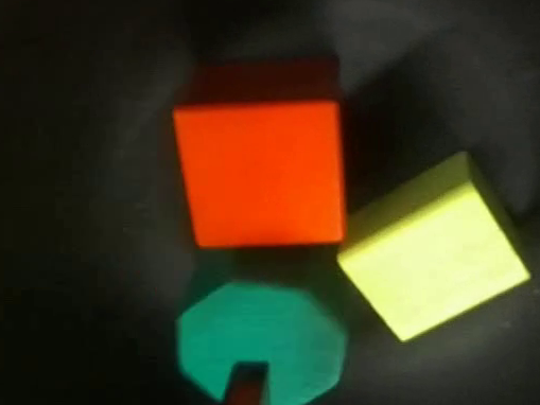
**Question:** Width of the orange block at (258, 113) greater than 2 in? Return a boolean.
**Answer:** false

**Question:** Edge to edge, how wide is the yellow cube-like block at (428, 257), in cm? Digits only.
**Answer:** 3.6

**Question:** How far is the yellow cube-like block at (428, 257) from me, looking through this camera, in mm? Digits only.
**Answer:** 174

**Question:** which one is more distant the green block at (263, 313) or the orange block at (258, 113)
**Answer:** green block

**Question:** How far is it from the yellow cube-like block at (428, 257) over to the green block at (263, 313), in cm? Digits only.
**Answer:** 3.9

